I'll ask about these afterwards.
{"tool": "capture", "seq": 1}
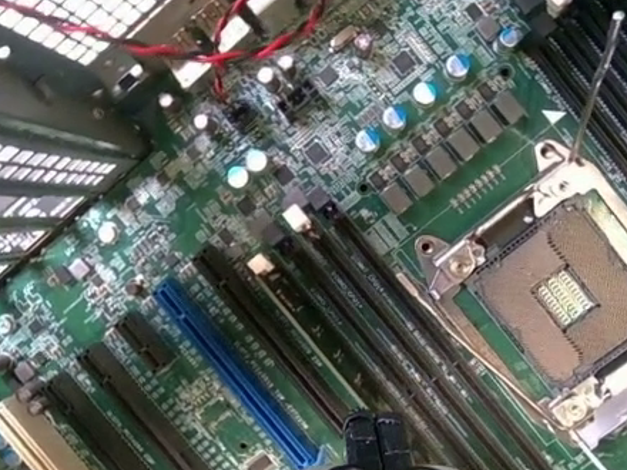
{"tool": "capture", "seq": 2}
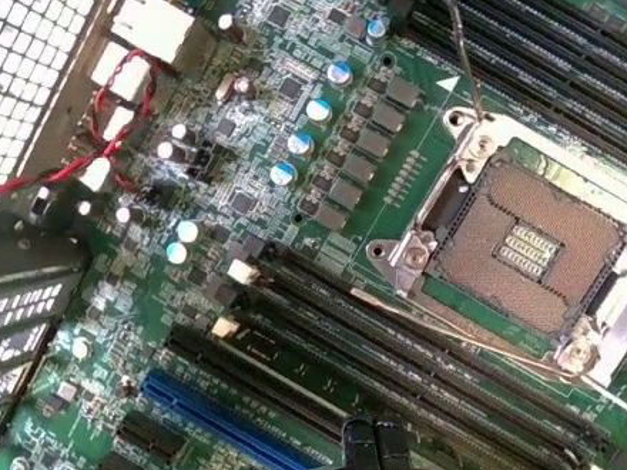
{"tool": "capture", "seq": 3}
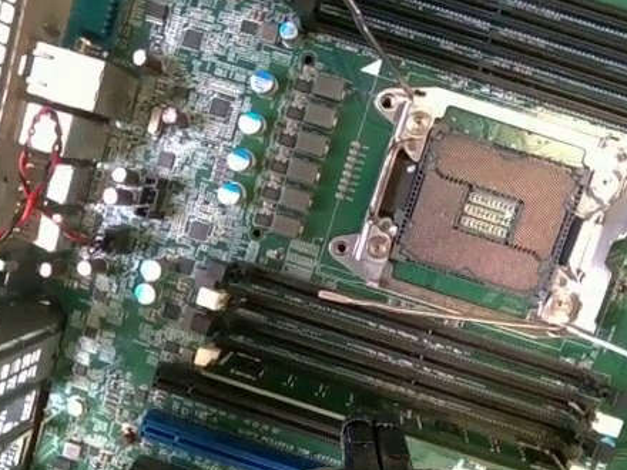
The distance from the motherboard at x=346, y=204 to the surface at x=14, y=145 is 11.5 cm.
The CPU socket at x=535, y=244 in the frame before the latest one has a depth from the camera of 20.4 cm.
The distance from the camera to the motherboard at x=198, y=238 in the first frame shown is 22.1 cm.
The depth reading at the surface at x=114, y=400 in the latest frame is 22.2 cm.
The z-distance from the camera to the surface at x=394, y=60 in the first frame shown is 20.9 cm.
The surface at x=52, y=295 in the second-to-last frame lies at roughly 20.6 cm from the camera.
